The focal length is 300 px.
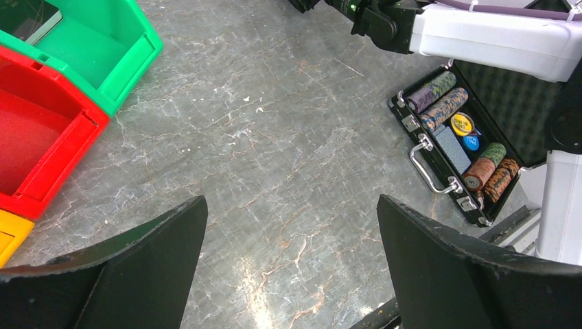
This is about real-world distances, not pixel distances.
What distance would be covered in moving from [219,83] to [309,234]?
0.25m

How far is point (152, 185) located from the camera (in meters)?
0.34

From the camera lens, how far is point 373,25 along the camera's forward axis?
1.341ft

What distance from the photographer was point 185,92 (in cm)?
40.1

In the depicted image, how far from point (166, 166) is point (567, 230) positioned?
0.52 m

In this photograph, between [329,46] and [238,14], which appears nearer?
[238,14]

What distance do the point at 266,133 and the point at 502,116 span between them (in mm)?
543

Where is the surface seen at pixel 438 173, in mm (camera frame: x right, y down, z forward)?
(266, 15, 554)

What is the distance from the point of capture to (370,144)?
0.52m

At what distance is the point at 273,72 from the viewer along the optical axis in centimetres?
47.8

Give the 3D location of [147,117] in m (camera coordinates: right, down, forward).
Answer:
(-0.185, -0.060, 0.367)

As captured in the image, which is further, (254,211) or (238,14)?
(238,14)

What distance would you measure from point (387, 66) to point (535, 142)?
36.1cm

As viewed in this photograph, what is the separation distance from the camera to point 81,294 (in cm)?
6.2

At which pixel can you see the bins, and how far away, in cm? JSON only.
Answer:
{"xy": [82, 62], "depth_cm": 35.1}

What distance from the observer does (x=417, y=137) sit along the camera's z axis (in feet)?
1.81

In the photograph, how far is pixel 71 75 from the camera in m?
0.28

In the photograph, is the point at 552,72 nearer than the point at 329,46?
Yes
